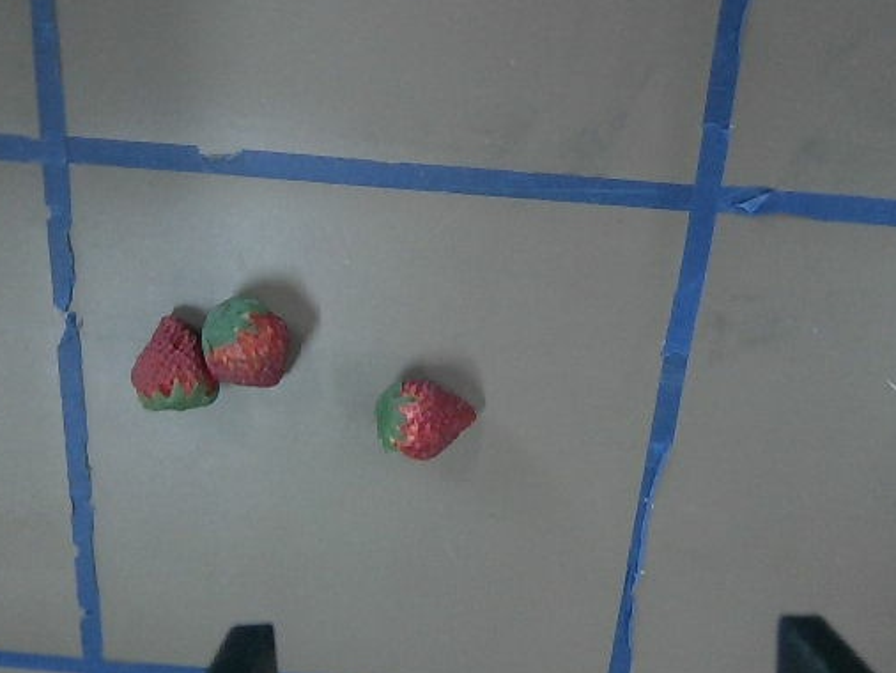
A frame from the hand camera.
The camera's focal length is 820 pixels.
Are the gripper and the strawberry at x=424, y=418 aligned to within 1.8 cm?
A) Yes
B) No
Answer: B)
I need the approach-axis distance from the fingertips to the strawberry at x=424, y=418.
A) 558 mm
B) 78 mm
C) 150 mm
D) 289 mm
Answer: C)
